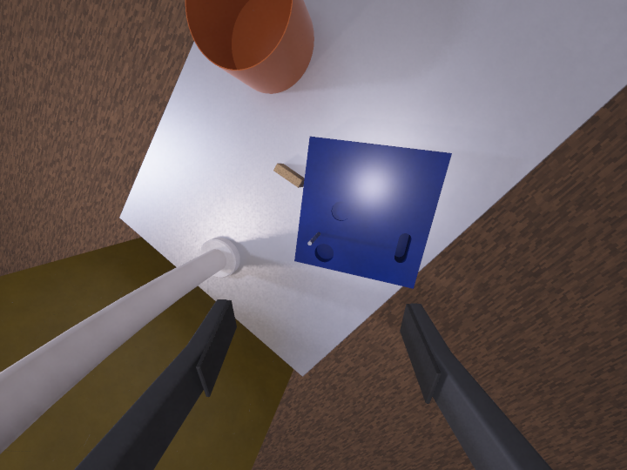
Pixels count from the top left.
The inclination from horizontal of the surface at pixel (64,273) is 90°.
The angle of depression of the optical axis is 70°.
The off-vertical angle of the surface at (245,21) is 90°.
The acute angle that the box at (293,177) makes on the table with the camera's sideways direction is 33°.
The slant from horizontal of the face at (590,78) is 0°.
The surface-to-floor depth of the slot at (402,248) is 3cm.
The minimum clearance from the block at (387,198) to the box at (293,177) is 1cm.
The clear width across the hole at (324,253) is 3cm.
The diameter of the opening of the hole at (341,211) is 3cm.
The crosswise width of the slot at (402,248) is 2cm.
